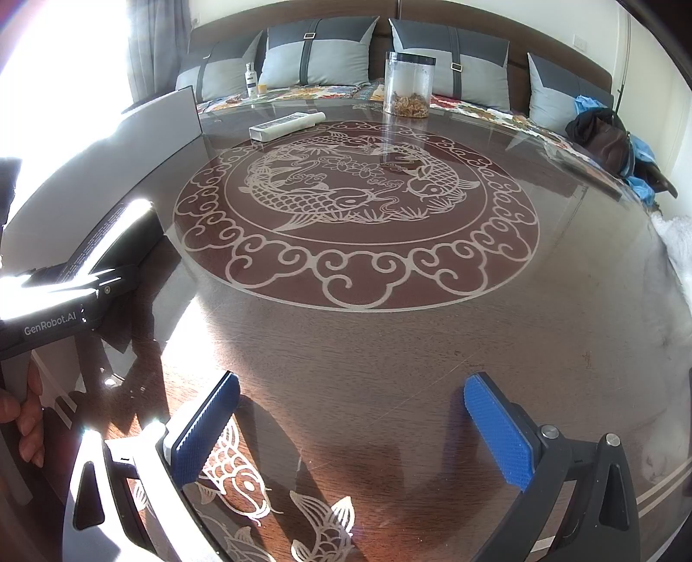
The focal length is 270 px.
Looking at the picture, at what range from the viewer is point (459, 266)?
15.7 cm

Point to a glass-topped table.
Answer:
[389, 346]

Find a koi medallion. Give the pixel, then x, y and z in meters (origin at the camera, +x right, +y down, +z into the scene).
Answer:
(355, 190), at (0.004, -0.088, 0.208)

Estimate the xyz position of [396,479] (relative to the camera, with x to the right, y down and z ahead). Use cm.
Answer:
(1.9, 7.4, 8.8)

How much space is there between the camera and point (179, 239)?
0.176 metres

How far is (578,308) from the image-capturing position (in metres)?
0.137

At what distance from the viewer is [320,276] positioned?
0.152 m

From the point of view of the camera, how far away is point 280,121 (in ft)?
1.001

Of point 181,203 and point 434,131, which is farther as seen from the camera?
point 434,131

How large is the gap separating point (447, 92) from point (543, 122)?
497 millimetres

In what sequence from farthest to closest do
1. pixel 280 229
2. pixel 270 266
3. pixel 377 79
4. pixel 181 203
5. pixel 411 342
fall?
pixel 377 79 → pixel 181 203 → pixel 280 229 → pixel 270 266 → pixel 411 342

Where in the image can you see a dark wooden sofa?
[384, 26]

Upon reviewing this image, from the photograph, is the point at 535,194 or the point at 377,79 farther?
the point at 377,79

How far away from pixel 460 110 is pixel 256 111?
700 millimetres

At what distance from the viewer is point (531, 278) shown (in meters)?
0.153

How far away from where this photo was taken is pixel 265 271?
0.507ft

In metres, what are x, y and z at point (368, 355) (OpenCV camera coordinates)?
(0.008, 0.028, 0.123)

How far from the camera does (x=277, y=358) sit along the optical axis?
4.77 inches

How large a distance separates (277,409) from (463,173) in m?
0.267

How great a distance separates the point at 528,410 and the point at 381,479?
3.11 inches
